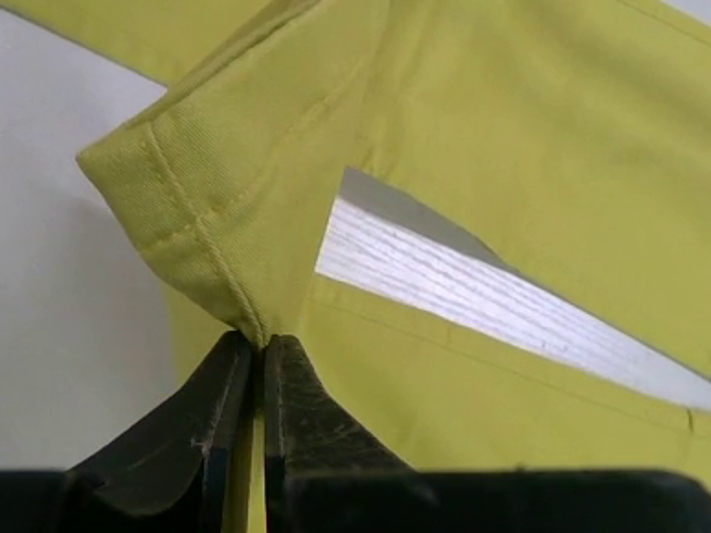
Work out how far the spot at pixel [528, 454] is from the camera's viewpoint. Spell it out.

Forty-one centimetres

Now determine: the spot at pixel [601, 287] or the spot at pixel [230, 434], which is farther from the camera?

The spot at pixel [601, 287]

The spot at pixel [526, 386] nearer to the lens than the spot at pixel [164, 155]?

No

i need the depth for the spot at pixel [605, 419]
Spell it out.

Forty-two centimetres

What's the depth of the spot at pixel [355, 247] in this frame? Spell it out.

Thirty-nine centimetres

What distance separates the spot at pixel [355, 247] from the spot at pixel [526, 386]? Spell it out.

Twelve centimetres

